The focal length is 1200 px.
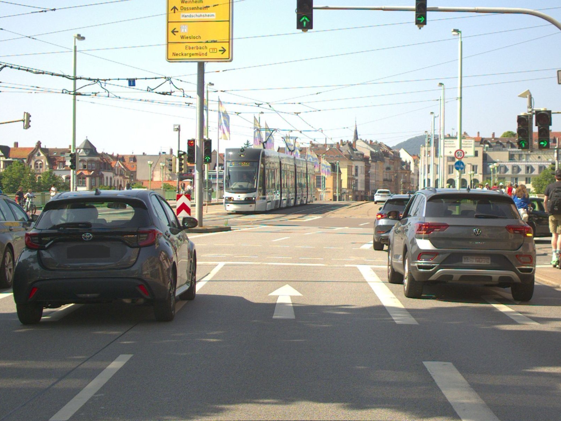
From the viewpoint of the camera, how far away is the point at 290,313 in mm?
14349

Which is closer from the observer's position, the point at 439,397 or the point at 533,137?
the point at 439,397

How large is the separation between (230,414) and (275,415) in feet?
1.02

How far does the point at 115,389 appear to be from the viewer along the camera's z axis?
29.7 feet

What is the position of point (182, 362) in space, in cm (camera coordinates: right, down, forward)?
(-85, 132, 1050)

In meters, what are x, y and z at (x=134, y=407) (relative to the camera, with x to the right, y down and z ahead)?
(-1.02, 1.36, 8.39)

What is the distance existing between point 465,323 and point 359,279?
629 centimetres

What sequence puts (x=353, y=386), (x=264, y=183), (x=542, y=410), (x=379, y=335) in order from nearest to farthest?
1. (x=542, y=410)
2. (x=353, y=386)
3. (x=379, y=335)
4. (x=264, y=183)

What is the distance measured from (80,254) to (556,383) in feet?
17.6

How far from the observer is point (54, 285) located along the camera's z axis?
12.5 meters

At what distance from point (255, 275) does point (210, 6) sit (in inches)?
904

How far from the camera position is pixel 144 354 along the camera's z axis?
35.7ft

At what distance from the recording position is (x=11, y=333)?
495 inches

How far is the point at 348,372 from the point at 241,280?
31.1ft

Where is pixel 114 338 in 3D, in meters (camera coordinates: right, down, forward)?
(-1.66, 1.27, 12.04)

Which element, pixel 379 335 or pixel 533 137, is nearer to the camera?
pixel 379 335

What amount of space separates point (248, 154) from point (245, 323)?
5303 centimetres

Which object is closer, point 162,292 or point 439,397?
point 439,397

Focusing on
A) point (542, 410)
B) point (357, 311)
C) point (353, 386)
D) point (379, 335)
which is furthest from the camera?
point (357, 311)

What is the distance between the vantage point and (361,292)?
1742 centimetres

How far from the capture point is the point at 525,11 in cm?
2843

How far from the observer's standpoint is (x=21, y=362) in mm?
10550

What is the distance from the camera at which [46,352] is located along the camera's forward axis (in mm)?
11131
